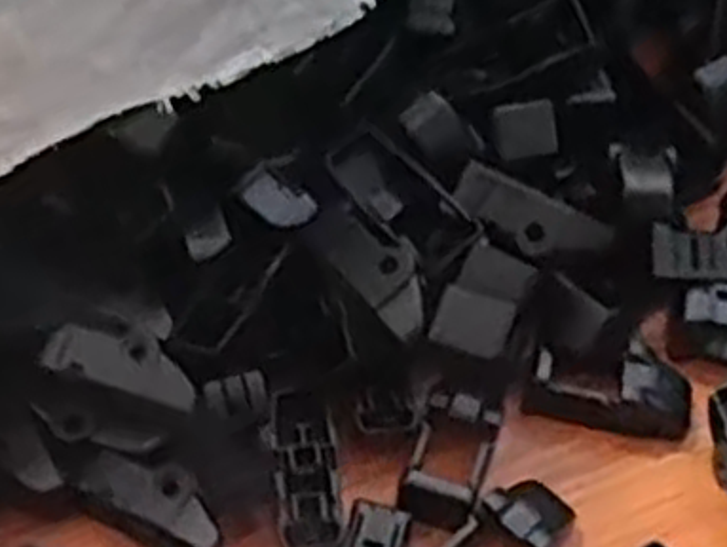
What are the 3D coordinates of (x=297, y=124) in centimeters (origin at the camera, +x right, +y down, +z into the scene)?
(-2.1, -4.6, 38.3)

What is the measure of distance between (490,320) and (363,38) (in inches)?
4.66

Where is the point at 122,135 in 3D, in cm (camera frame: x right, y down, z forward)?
(-6.2, -3.5, 31.9)

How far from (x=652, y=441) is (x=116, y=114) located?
181 mm

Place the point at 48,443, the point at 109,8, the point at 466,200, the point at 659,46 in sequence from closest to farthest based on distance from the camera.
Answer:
the point at 109,8 → the point at 48,443 → the point at 466,200 → the point at 659,46

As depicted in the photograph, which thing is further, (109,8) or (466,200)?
(466,200)

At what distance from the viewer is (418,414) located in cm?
34.7

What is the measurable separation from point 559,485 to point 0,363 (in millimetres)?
162

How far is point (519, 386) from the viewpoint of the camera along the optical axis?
37.0 centimetres

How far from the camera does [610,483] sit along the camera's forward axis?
357 millimetres

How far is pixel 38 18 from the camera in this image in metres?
0.29

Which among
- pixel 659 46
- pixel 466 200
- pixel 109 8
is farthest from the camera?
pixel 659 46

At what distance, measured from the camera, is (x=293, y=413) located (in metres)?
0.34

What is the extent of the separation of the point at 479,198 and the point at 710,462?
103 millimetres

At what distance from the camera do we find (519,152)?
0.39 m

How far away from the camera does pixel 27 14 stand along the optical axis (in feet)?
0.95

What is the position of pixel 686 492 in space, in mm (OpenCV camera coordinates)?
(93, 63, 356)

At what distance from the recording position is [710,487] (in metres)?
0.36

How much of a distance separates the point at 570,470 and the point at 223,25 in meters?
0.16

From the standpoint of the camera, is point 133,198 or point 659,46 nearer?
point 133,198

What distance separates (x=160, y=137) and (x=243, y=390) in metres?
0.07

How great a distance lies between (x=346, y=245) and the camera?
0.36m
